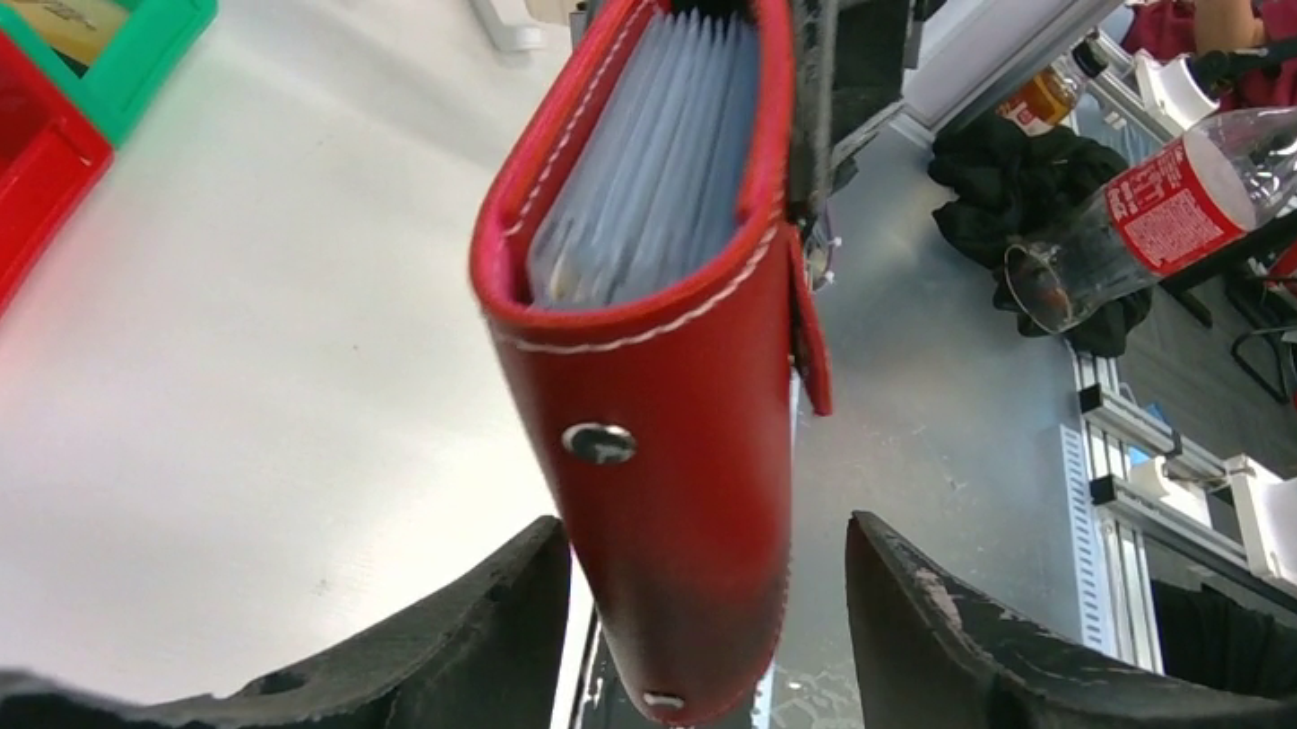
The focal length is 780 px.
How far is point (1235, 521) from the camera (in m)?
0.925
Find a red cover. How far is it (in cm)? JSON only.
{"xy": [662, 367], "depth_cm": 7.0}
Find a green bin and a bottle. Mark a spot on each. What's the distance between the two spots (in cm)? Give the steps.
Green bin: at (113, 90), depth: about 37.7 cm
Bottle: at (1213, 187), depth: about 65.3 cm
Difference across the image: about 71.9 cm
Depth difference = 65.3 - 37.7 = 27.6 cm
Straight-line distance = sqrt(difference across the image^2 + depth difference^2) = sqrt(71.9^2 + 27.6^2) = 77.0 cm
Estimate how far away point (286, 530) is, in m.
0.382
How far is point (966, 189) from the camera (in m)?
0.826
